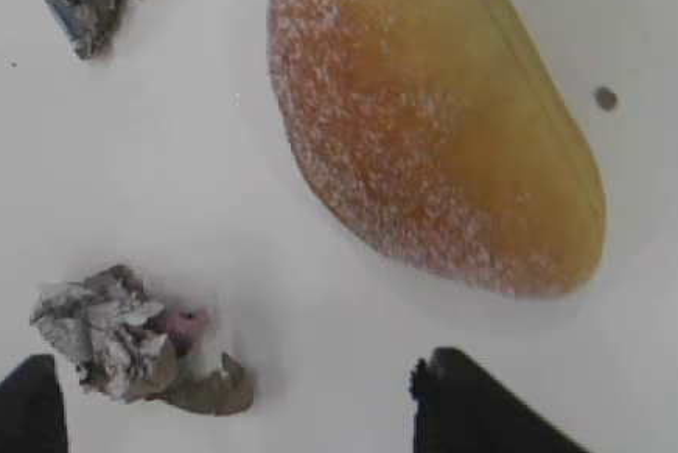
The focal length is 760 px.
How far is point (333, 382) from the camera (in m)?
0.235
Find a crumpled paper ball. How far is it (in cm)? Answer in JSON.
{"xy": [117, 332], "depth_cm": 22.9}
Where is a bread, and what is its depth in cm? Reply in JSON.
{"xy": [436, 89], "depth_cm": 16.9}
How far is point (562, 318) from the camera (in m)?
0.223
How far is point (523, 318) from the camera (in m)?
0.225
